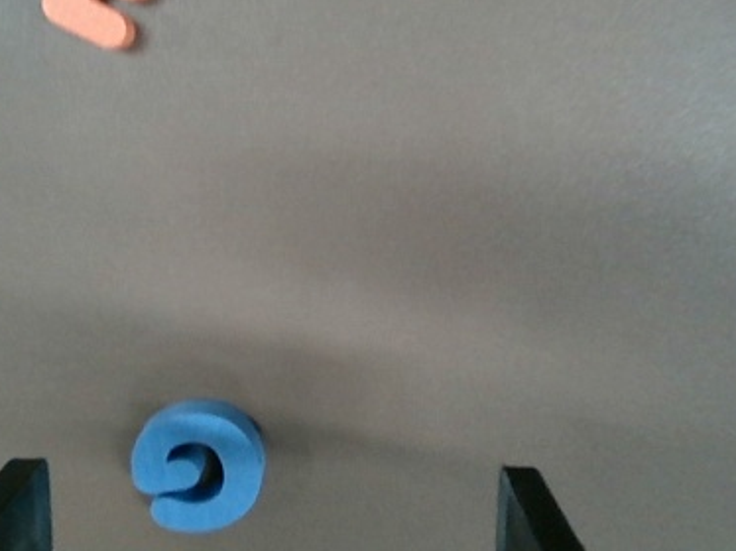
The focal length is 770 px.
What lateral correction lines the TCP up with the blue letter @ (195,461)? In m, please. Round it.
0.02 m left
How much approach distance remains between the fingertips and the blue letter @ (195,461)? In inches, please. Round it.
about 1 in
